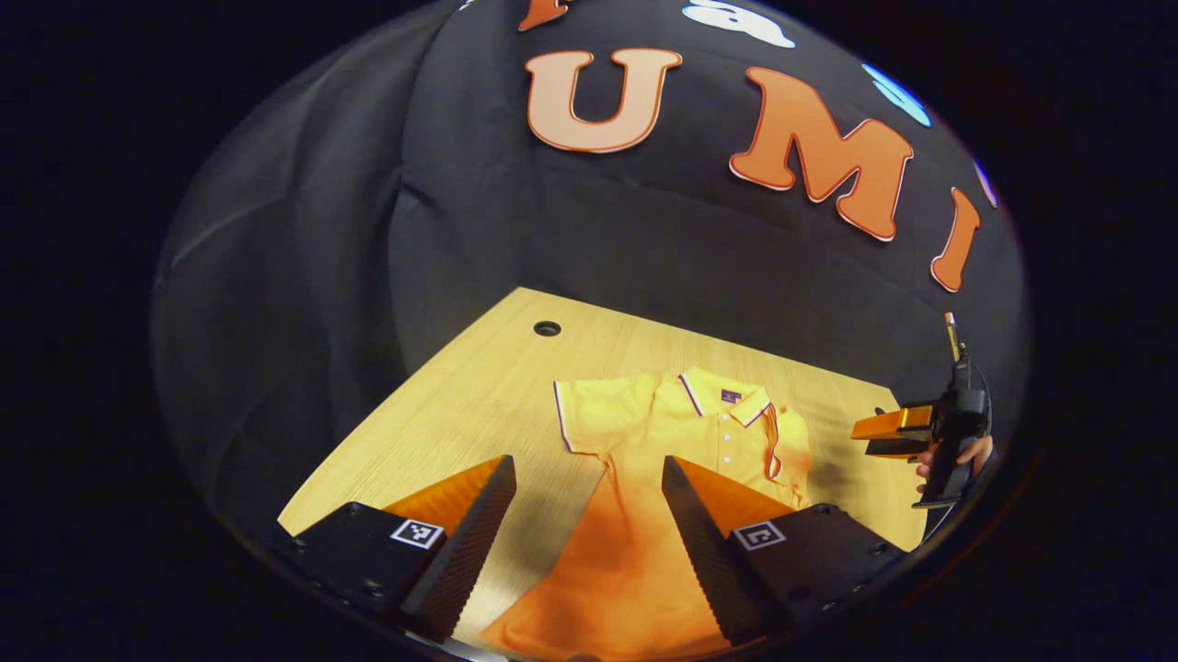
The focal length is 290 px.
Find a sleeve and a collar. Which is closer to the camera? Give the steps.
Sleeve: pixel (603, 405), depth ~ 42.6 cm
Collar: pixel (705, 384), depth ~ 47.3 cm
Compare the depths: 42.6 < 47.3
Closer to the camera: sleeve
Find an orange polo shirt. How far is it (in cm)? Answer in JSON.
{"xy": [628, 553], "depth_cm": 22.7}
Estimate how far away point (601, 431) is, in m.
0.38
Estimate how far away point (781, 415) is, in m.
0.41
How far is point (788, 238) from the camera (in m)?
0.44
